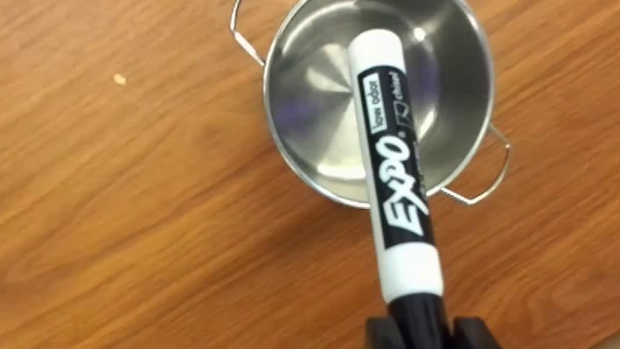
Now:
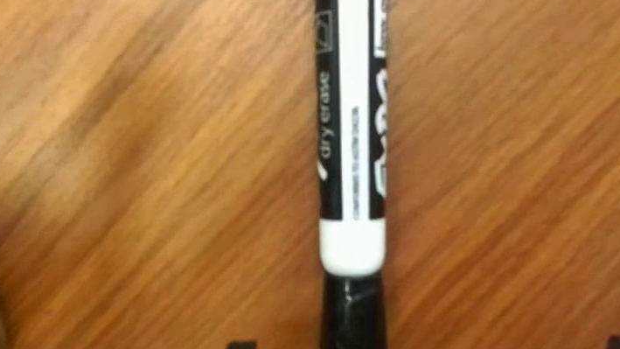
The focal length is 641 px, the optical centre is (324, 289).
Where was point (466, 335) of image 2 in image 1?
out of view
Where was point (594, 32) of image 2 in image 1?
out of view
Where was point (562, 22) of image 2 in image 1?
out of view
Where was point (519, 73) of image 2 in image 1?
out of view
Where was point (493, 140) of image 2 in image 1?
out of view
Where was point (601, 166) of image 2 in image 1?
out of view
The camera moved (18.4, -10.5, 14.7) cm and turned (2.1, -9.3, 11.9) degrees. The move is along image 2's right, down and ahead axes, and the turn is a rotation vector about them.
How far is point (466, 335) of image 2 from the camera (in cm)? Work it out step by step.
Same point in image 1: out of view, so can't triangulate
Estimated depth ≈ 19.1 cm
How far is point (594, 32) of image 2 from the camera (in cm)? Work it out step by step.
Same point in image 1: out of view, so can't triangulate
Estimated depth ≈ 17.2 cm
